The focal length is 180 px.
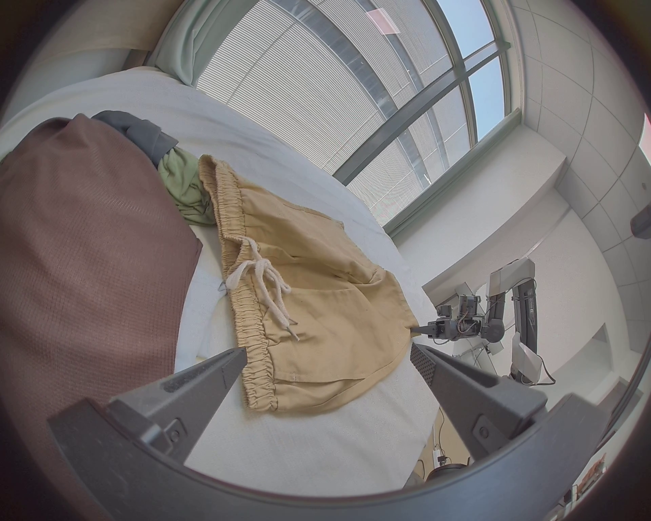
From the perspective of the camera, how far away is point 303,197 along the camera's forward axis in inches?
20.50

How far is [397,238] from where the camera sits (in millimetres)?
2163

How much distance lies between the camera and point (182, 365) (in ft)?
0.317

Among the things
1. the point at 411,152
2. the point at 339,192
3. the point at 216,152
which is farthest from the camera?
the point at 411,152

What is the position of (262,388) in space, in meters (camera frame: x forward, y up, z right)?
(0.129, -0.113, -0.056)

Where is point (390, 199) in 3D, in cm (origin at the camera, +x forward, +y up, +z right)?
(189.8, 71.5, 74.5)

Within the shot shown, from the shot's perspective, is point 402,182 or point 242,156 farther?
point 402,182

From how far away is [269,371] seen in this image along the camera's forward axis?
0.143m

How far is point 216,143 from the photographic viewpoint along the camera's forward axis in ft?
1.086

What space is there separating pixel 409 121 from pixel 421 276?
64.06 inches

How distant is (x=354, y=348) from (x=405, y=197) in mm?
2119

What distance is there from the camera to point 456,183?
169.6cm

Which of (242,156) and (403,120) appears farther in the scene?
(403,120)

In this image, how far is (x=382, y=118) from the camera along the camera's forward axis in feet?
3.834

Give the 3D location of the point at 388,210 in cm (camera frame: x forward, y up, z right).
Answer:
(200.4, 62.3, 75.3)

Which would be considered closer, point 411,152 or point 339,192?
point 339,192

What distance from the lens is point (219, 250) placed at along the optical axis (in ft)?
0.655

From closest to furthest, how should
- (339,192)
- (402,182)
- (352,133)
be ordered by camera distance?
(339,192) → (352,133) → (402,182)

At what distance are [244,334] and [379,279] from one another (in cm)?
34.4

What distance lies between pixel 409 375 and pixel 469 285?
248.2 cm

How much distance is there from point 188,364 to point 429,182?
2.408m

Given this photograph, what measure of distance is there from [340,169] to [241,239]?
1.524m

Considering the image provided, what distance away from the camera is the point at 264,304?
18.7 centimetres
